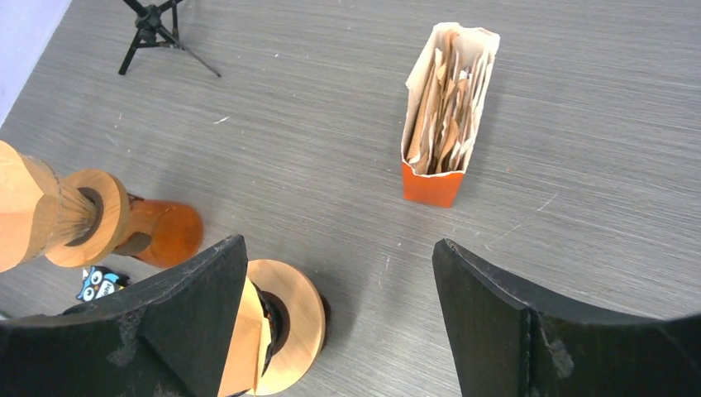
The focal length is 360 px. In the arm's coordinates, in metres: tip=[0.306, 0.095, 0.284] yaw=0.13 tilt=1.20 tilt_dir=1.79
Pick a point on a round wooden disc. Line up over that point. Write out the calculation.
Round wooden disc: pixel (83, 254)
Where the gripper would land: (396, 291)
Offset right in the image ≈ -0.284 m
Offset up in the image ≈ 0.031 m
Image right, in the arm's axes = (cos(yaw), sin(yaw)) = (cos(0.13), sin(0.13)) = (0.992, 0.130)
Image up, in the arm's axes = (-sin(yaw), cos(yaw)) = (-0.130, 0.992)
Move = offset right × image right + offset up × image up = -0.284 × (0.992, 0.130) + 0.031 × (-0.130, 0.992) = (-0.286, -0.006) m
New position = tip + move = (0.306, 0.095) + (-0.286, -0.006) = (0.020, 0.089) m
Length of the move = √((-0.286)² + (-0.006)²) = 0.286 m
Lined up before moving (within 0.02 m)? 0.286 ≥ 0.02, so no
